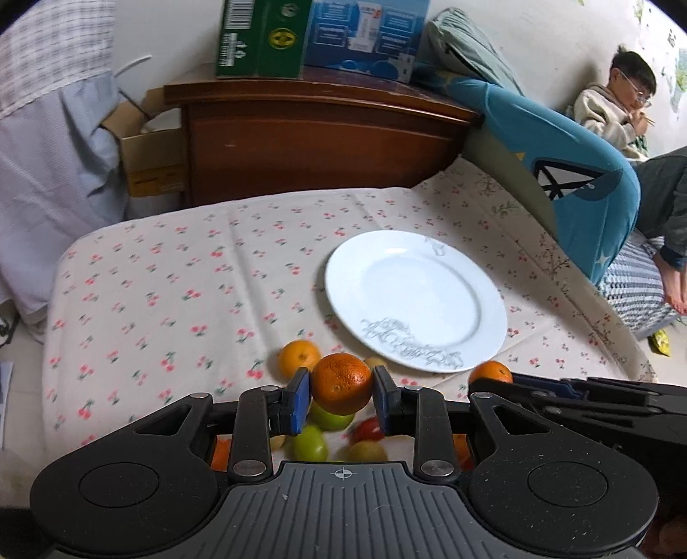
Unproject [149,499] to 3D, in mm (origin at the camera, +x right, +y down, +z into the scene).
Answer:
(-38, 39, 44)

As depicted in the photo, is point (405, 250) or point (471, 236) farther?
point (471, 236)

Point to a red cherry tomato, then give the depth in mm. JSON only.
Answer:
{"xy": [367, 430], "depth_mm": 216}

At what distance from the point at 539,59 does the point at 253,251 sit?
109.6cm

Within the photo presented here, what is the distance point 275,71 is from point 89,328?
1.207ft

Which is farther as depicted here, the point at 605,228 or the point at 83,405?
the point at 605,228

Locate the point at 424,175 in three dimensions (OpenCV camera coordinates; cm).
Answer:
(13.9, -21.3, 52.4)

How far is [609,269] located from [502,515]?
1.799ft

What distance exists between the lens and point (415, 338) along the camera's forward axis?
0.979 feet

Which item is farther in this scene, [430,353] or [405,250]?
[405,250]

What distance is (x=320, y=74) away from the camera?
0.442m

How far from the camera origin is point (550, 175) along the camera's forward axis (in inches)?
13.54

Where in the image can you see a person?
[618, 112]

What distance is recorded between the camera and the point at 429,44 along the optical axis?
0.520 metres

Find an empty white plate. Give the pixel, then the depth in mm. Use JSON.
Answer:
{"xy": [482, 278], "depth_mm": 367}

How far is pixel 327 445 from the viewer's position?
0.215m

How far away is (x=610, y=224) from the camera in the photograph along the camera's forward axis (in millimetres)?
277

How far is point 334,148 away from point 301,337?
31.1 centimetres

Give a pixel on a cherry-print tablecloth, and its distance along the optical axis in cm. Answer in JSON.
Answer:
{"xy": [172, 280], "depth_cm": 29.8}

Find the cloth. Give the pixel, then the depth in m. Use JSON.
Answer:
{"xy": [243, 301], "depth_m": 0.297}

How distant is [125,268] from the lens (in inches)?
11.54

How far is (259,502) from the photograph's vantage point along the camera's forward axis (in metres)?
0.049
